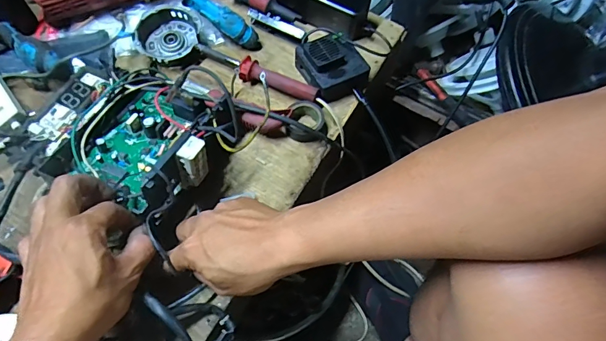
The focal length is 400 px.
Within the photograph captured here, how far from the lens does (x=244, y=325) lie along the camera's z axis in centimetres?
62.1

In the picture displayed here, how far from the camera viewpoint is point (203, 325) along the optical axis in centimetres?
40.0

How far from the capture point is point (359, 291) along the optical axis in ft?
2.320

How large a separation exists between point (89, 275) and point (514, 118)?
0.307 metres

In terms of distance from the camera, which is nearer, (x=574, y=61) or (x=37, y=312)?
(x=37, y=312)

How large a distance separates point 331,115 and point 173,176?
207mm

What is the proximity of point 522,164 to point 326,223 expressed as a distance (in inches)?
5.31

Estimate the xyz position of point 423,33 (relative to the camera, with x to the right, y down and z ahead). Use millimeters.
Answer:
(210, -239, 703)

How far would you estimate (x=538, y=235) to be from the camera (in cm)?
21.8

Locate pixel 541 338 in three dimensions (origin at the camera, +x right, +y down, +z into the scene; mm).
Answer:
(144, 101, 244)

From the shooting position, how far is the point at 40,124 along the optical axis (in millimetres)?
476

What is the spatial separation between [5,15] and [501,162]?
0.611 meters

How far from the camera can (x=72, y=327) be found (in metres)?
0.279

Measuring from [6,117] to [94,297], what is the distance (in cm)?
30.3

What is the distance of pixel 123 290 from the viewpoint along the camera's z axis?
0.323 metres

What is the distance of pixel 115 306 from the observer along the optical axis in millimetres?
313

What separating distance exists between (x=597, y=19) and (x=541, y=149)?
2.142 ft

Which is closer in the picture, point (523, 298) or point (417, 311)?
point (523, 298)

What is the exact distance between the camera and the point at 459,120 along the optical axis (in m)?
0.610

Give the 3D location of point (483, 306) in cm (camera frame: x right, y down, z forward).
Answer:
(11.7, 8.8, 26.2)

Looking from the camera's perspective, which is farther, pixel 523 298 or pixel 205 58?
pixel 205 58

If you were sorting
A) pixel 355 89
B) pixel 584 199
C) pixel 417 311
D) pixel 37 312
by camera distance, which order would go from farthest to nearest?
1. pixel 355 89
2. pixel 417 311
3. pixel 37 312
4. pixel 584 199

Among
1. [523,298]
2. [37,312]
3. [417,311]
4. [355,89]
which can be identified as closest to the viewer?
[523,298]
